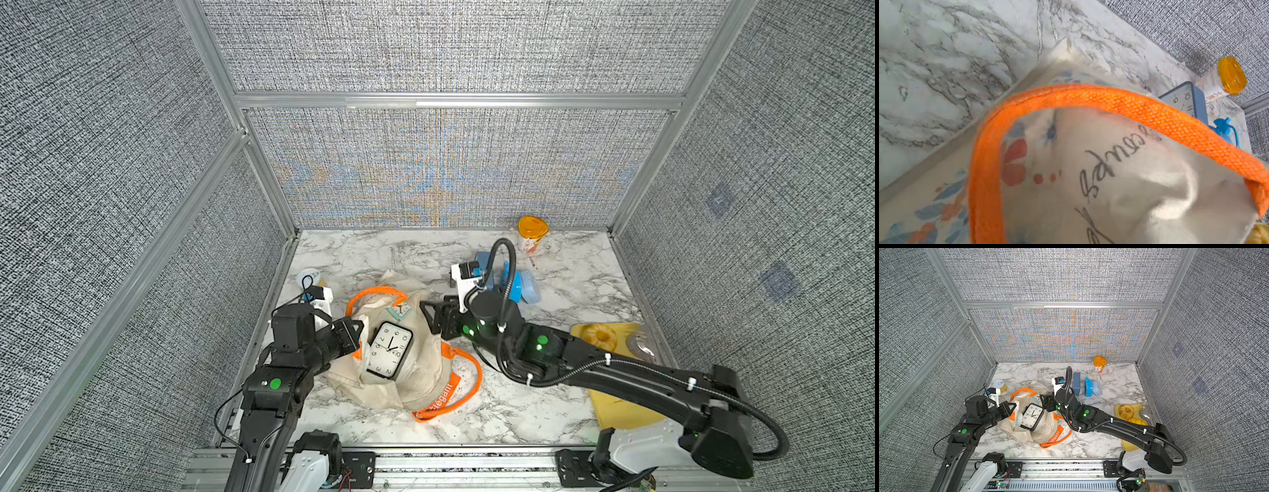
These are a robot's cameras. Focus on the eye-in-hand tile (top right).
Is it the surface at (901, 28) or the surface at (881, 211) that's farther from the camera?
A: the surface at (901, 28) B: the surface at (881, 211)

A: the surface at (901, 28)

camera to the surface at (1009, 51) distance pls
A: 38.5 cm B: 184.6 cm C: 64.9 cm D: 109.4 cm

A: 38.5 cm

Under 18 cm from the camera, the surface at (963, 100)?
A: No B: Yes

A: No

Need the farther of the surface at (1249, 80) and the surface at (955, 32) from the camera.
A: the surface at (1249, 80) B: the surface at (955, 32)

A: the surface at (1249, 80)

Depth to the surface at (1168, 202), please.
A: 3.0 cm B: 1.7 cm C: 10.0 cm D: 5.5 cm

C: 10.0 cm

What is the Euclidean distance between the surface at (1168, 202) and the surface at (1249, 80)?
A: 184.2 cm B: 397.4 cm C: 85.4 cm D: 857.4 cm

C: 85.4 cm

